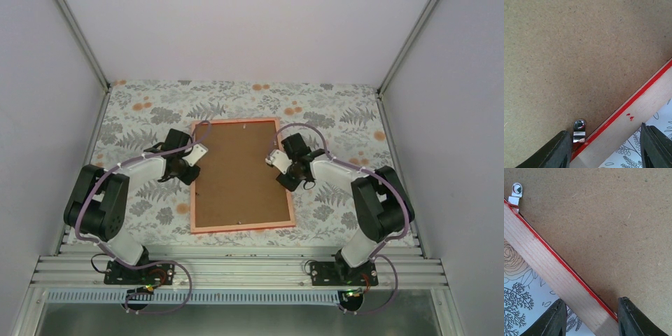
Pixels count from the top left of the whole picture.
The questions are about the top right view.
In the wrist camera view, aligning the jaws with the metal clip @ (579, 130) takes a move of 17 mm to the left and 2 mm up.
By my estimate, the metal clip @ (579, 130) is 99 mm from the camera.
